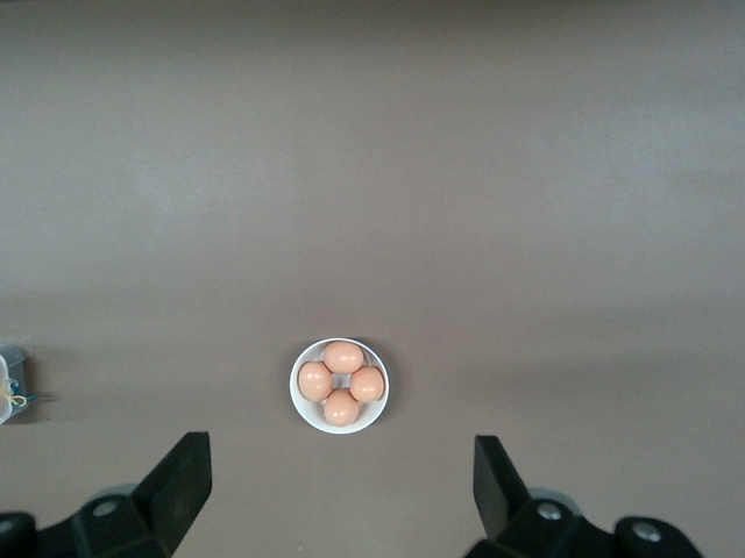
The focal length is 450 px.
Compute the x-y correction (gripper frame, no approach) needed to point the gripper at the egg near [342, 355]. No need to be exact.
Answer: The gripper should go 2 centimeters left and 7 centimeters down.
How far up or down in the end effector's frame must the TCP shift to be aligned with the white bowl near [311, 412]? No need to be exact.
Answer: Go 15 centimeters down.
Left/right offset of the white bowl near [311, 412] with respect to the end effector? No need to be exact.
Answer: Something like 6 centimeters left.
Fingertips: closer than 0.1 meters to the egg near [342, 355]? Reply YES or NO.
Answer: NO
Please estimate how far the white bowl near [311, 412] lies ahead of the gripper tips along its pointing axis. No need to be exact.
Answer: 38 centimeters.
